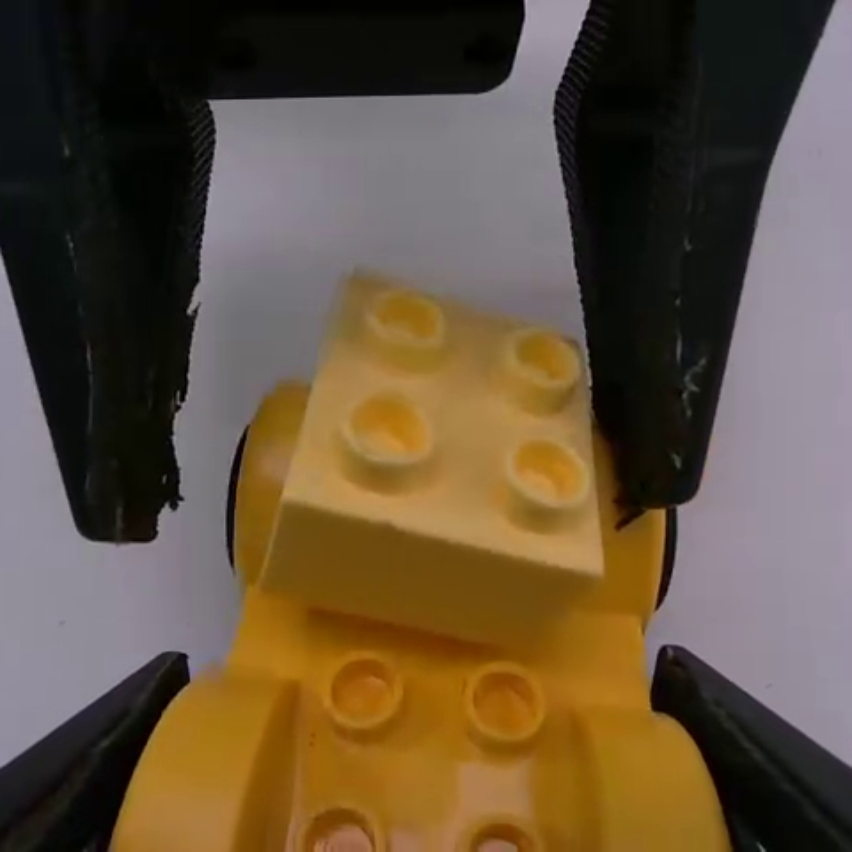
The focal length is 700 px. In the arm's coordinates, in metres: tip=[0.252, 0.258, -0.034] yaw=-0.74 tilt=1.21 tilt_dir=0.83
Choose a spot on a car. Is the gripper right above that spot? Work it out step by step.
Car: pixel (435, 748)
Where the gripper would land: (424, 689)
Gap right in the image ≈ 0.002 m
Gap up in the image ≈ -0.013 m
Image right, in the arm's axes = (cos(yaw), sin(yaw)) = (cos(-0.74), sin(-0.74)) = (0.738, -0.674)
Image up, in the arm's axes = (-sin(yaw), cos(yaw)) = (0.674, 0.738)
Move = gap right * image right + gap up * image up = 0.002 * (0.738, -0.674) + (-0.013) * (0.674, 0.738) = (-0.007, -0.011) m
New position = tip + move = (0.252, 0.258) + (-0.007, -0.011) = (0.245, 0.247) m
Length of the move = sqrt((-0.007)^2 + (-0.011)^2) = 0.013 m
Lined up (within 0.02 m)? 0.013 < 0.02, so yes
